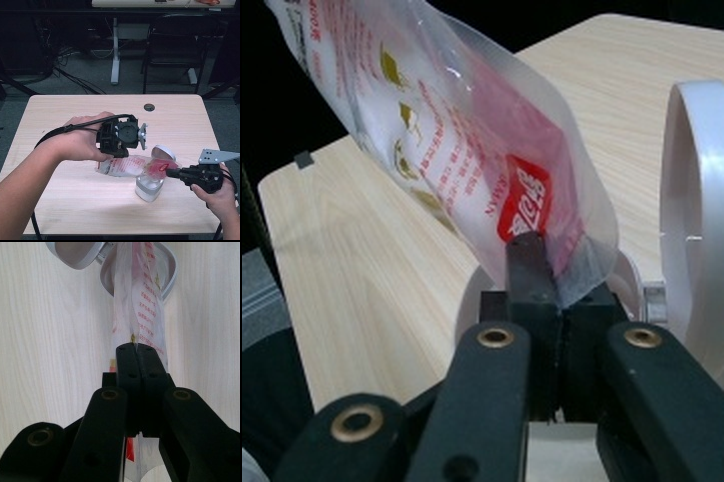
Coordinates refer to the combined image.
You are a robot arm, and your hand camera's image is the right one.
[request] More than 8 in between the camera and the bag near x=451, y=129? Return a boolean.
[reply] false
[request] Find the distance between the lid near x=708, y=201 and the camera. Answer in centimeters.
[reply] 10.5 cm
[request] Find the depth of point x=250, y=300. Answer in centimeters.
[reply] 136.4 cm
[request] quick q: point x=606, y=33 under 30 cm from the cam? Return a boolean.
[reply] false
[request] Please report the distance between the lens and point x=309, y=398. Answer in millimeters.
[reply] 399 mm
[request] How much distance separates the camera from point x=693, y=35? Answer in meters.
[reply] 0.551 m
